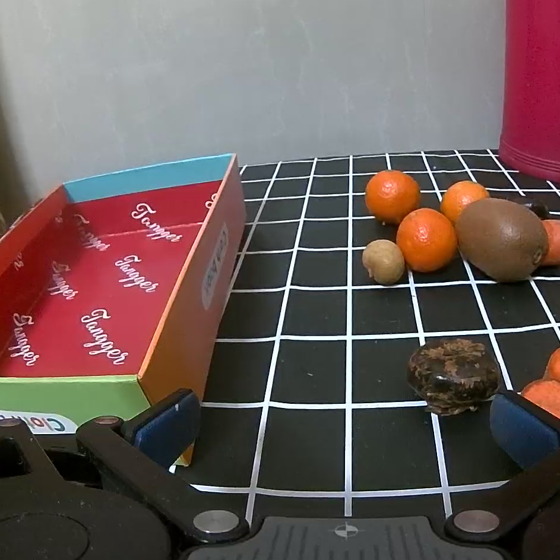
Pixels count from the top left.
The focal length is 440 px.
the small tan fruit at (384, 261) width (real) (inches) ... 1.0
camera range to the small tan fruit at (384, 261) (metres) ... 0.269
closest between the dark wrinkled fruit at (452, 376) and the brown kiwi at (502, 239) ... dark wrinkled fruit
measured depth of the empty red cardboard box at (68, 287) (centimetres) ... 29.6
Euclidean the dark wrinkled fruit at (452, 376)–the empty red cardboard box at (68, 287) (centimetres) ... 28.8
